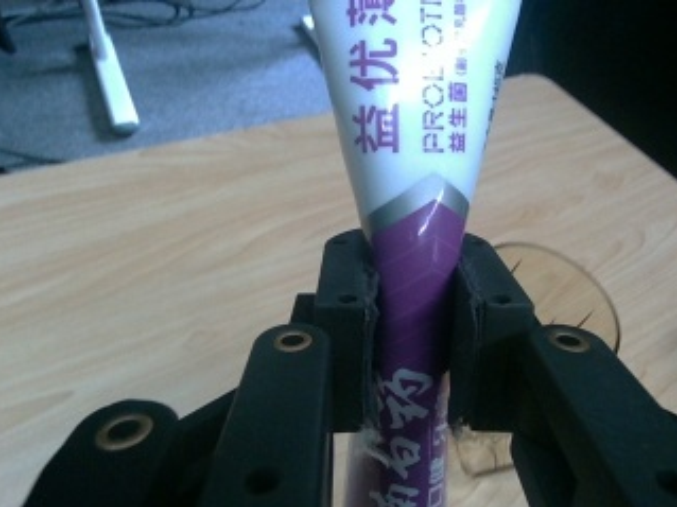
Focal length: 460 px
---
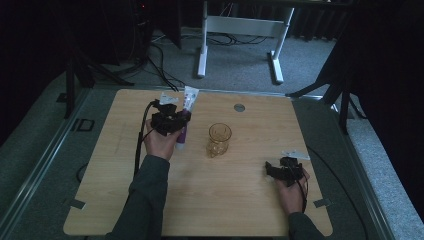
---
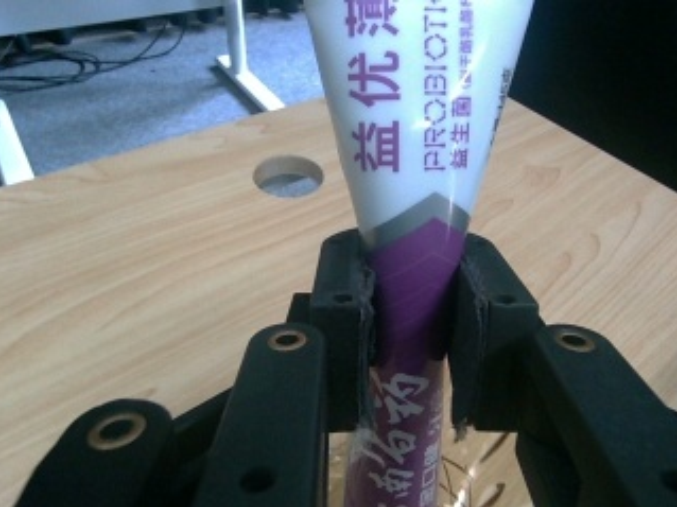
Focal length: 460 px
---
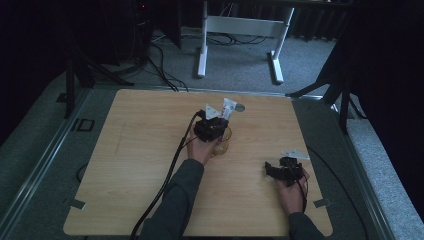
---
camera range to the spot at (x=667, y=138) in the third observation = 101.7 cm
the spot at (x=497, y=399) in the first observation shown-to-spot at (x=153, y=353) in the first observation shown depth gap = 20.6 cm
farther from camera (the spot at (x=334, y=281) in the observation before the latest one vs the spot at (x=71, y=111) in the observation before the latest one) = The spot at (x=71, y=111) in the observation before the latest one
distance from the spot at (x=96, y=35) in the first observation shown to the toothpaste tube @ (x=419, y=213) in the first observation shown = 160.7 cm
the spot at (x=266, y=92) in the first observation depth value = 148.5 cm
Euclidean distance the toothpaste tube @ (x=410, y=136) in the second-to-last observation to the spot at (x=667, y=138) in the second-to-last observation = 122.3 cm
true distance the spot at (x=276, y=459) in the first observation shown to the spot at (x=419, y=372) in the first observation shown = 4.5 cm
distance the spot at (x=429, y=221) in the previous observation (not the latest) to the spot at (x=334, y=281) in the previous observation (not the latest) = 2.1 cm
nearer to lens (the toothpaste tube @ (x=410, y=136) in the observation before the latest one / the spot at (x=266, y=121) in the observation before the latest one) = The toothpaste tube @ (x=410, y=136) in the observation before the latest one
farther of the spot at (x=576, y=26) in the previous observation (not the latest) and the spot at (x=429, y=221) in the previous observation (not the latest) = The spot at (x=576, y=26) in the previous observation (not the latest)
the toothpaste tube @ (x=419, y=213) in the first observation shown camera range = 8.4 cm
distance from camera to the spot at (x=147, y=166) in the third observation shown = 33.1 cm
